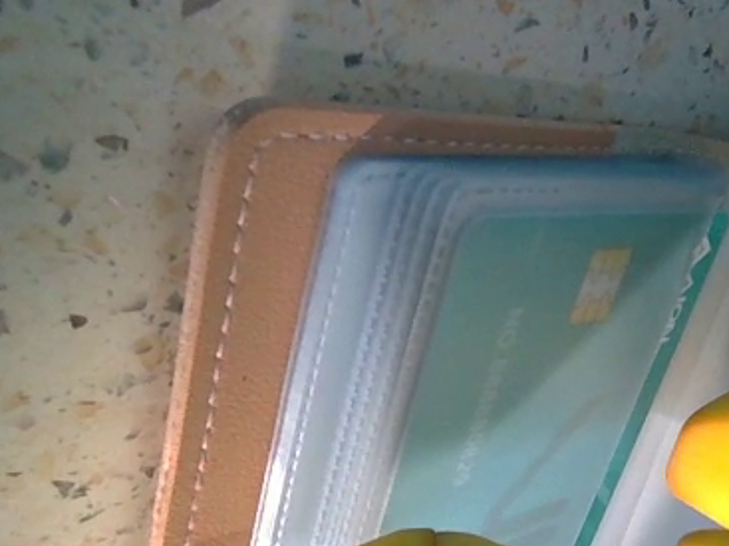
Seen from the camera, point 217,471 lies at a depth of 88 millimeters.
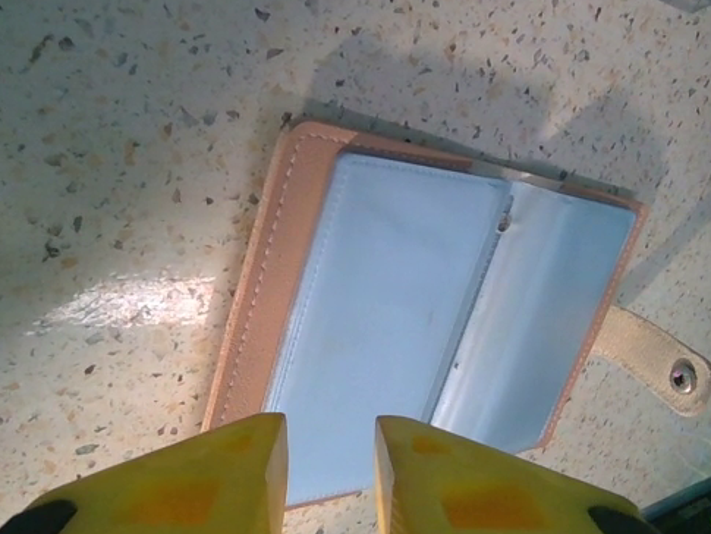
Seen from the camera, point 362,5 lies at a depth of 118 millimeters.
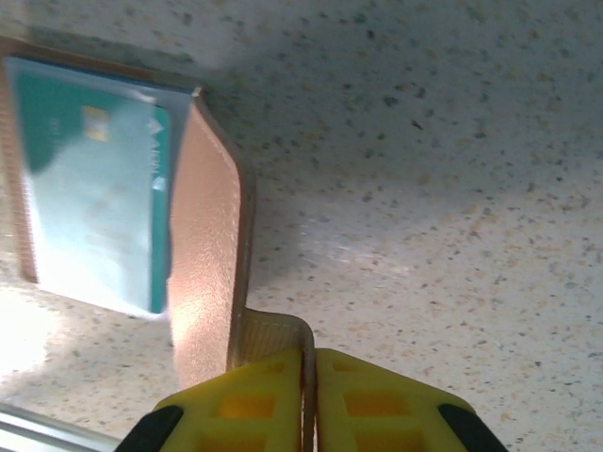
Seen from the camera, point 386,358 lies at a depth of 167 millimeters.
